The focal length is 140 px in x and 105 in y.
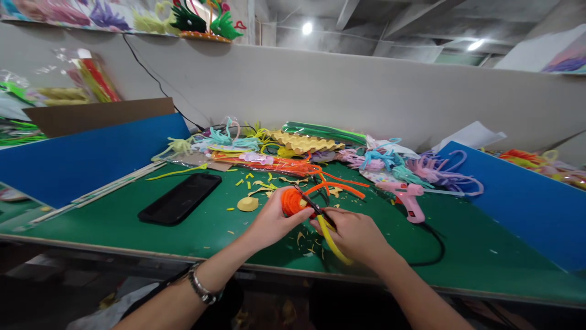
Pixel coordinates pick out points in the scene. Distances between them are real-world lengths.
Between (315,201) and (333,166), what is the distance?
0.207 metres

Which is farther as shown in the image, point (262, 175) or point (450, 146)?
point (450, 146)

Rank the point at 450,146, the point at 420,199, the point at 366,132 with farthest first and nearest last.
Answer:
the point at 366,132, the point at 450,146, the point at 420,199

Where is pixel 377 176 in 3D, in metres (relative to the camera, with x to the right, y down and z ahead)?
(0.288, 0.053, 0.466)

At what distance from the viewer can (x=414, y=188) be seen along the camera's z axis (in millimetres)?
307

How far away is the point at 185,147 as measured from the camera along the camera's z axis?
47.5 centimetres

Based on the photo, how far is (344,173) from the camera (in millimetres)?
483

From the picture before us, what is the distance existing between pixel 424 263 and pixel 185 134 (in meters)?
0.777

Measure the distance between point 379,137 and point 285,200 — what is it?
0.634 meters

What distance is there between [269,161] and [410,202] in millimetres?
372

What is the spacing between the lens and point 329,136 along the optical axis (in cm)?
53.5

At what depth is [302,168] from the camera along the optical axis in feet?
1.302

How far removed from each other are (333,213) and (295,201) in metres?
0.069

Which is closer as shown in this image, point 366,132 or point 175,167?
point 175,167

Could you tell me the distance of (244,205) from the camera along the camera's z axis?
0.993 ft

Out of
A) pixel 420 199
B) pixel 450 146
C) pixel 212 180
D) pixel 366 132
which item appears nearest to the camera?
pixel 212 180

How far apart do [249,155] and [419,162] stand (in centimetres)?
54.3

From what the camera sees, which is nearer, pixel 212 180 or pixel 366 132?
pixel 212 180

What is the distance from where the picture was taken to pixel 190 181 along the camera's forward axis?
361mm

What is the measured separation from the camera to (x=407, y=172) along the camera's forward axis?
1.441 feet

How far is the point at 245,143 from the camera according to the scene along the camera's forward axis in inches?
19.17

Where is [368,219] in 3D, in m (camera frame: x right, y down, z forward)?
(0.122, 0.112, 0.222)

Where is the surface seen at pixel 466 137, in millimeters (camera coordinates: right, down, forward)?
(558, -111, 454)
